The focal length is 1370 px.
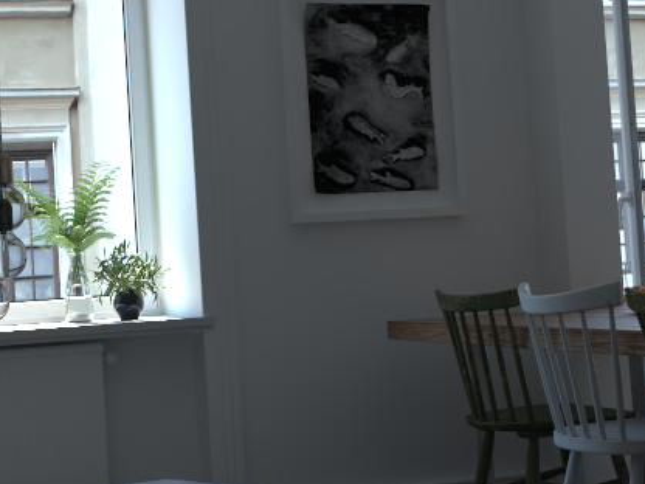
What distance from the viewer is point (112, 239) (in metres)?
5.09

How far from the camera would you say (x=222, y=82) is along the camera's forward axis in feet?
15.7

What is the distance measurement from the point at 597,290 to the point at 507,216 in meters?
1.76

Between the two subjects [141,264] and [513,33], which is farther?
[513,33]

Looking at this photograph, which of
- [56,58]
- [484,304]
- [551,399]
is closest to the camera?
[551,399]

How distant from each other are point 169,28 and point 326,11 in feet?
1.87

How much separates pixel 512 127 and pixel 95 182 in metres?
1.58

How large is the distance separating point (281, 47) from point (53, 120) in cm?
91

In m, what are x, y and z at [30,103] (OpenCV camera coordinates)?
(-1.08, -0.52, 4.99)

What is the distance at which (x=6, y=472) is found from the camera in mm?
4459

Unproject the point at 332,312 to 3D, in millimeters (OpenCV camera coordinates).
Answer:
(33, 250, 4891)

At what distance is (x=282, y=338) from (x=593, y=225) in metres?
1.22

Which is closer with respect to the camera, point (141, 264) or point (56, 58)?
point (141, 264)

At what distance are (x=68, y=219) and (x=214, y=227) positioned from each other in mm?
532

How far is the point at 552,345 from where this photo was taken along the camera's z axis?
12.4ft

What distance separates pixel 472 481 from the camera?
505cm

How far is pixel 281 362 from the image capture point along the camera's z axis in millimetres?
4811

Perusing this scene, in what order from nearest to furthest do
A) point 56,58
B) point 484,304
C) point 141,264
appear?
1. point 484,304
2. point 141,264
3. point 56,58

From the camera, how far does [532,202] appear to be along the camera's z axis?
17.1ft

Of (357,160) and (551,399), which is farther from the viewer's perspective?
(357,160)

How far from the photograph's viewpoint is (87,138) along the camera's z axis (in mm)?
5073

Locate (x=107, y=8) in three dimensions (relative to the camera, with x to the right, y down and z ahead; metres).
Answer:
(-0.82, -0.89, 5.12)

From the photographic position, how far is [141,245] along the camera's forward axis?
5.12 m
